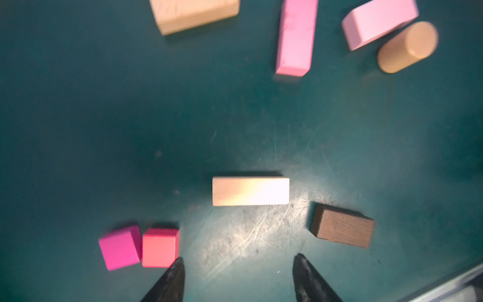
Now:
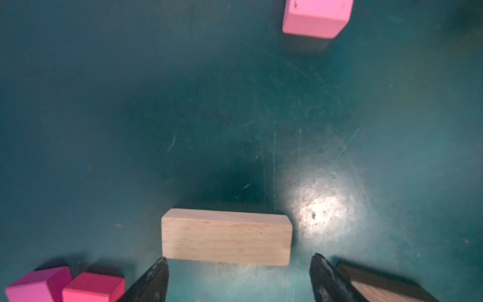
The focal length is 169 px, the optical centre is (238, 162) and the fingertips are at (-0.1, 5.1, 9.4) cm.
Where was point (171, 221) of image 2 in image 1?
[218, 181]
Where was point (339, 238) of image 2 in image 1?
[315, 189]
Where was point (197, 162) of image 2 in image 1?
[229, 146]
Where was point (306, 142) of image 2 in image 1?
[292, 132]
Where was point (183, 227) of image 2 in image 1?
[226, 184]
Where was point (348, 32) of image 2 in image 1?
[309, 73]
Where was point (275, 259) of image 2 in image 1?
[280, 201]
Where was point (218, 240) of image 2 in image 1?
[247, 191]
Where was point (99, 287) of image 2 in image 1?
[167, 232]
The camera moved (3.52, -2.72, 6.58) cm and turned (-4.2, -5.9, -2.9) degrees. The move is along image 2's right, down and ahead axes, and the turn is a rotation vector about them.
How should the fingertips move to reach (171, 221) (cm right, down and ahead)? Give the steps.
Match in image 1: (218, 181)
Lens distortion: small
Corrected for the turn = (218, 181) rotated by (4.2, 5.9, 2.9) degrees = (235, 168)
Disparity in x = 235 - 171 = 64 px
Pixels from centre = 235 - 238 = -3 px
Depth = (focal length * move right - pixels from centre * move ahead) / disparity = (169 * 3.52 - (-3) * 6.58) / 64 = (594.88 - (-19.74)) / 64 = 614.62 / 64 = 9.6 cm
Right of the camera ≈ -3.8 cm
Down from the camera ≈ 3.1 cm
From the fingertips = (right, down, depth) - fingertips = (-3.8, 3.1, 9.6) - (-0.1, 5.1, 9.4) = (-3.7, -2.0, 0.2) cm
If I closed now, would that point be between the fingertips? maybe
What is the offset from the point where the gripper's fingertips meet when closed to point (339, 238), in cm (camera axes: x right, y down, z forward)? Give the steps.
Match in image 1: (315, 189)
Lens distortion: small
Corrected for the turn = (315, 189) rotated by (4.2, 5.9, 2.9) degrees = (335, 182)
Disparity in y = 182 - 238 = -56 px
Pixels from centre = 182 - 162 = 20 px
Depth = (focal length * move down - pixels from centre * move ahead) / disparity = (169 * (-2.72) - 20 * 6.58) / (-56) = (-459.68 - 131.6) / (-56) = -591.28 / (-56) = 10.6 cm
Right of the camera ≈ 6.3 cm
Down from the camera ≈ 4.4 cm
From the fingertips = (right, down, depth) - fingertips = (6.3, 4.4, 10.6) - (-0.1, 5.1, 9.4) = (6.4, -0.7, 1.2) cm
If I closed now, would that point be between the fingertips? no
